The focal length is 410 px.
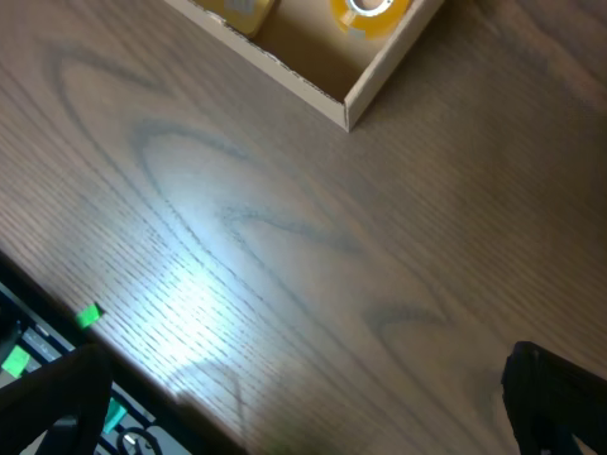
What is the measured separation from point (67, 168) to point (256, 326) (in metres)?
0.201

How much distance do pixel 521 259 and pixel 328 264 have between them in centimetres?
14.2

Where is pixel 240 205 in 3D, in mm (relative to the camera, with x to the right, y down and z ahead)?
(-49, -17, 320)

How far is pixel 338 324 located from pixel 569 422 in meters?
0.252

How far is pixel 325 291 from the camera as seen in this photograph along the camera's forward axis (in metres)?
0.320

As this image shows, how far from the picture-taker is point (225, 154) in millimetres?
317

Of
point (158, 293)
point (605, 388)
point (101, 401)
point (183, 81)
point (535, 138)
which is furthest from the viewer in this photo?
point (158, 293)

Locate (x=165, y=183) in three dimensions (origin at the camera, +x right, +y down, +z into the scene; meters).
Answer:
(-0.110, -0.035, 0.325)

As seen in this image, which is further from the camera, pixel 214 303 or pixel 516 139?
pixel 214 303

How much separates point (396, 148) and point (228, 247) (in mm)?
149

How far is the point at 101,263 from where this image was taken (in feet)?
1.111

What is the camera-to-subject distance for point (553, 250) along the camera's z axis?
29.7 cm

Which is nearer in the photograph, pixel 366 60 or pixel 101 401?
pixel 101 401

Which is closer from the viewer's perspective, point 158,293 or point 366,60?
point 366,60

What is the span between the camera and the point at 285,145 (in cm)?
31.1

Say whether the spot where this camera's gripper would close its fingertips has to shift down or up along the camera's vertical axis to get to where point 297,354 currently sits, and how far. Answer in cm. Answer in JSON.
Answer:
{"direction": "down", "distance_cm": 6.7}

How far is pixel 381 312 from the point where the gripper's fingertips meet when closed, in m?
0.232

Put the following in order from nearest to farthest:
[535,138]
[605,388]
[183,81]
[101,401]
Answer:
[605,388]
[101,401]
[535,138]
[183,81]

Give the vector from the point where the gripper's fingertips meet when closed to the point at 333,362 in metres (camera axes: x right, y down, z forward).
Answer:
(0.024, 0.072, 0.230)

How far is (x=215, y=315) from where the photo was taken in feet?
1.090

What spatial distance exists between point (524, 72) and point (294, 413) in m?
0.311

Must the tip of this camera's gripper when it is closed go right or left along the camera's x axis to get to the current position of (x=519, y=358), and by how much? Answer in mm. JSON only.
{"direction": "right", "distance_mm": 48}

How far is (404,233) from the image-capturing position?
308 mm

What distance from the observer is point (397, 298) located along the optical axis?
314 mm

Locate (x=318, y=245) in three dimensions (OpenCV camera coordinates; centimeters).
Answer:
(1.1, 1.4, 31.7)

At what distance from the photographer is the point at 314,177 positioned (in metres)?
0.311

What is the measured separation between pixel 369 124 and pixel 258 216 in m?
0.109
